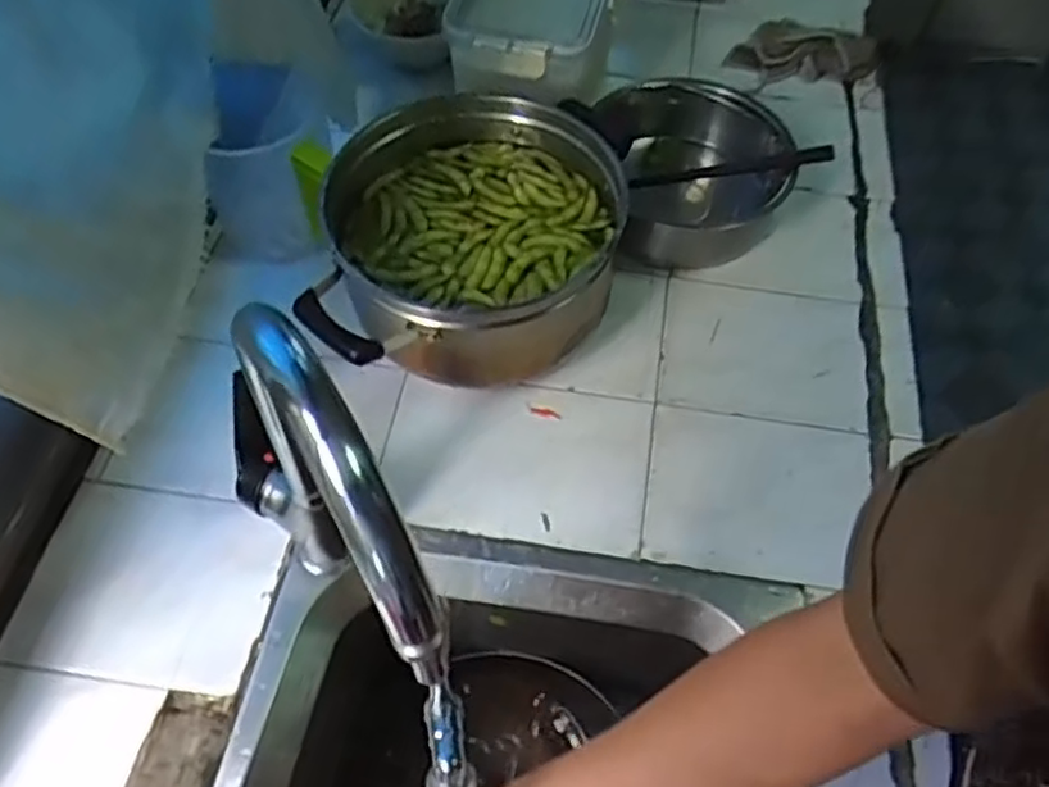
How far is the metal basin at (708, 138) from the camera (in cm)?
85.1
